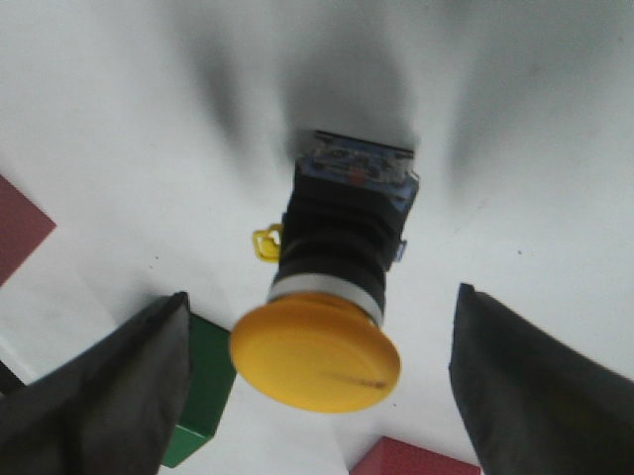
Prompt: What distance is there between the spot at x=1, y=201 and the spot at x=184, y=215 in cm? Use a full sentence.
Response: As the crow flies, the spot at x=1, y=201 to the spot at x=184, y=215 is 6.9 cm.

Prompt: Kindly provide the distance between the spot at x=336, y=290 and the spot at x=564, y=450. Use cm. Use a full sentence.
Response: The spot at x=336, y=290 and the spot at x=564, y=450 sit about 4.7 cm from each other.

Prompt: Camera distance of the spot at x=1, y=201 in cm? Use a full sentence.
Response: From the look of it, the spot at x=1, y=201 is 18.2 cm from the camera.

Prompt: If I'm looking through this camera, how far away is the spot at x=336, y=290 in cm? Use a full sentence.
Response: Measured from the camera, the spot at x=336, y=290 is 10.0 cm away.

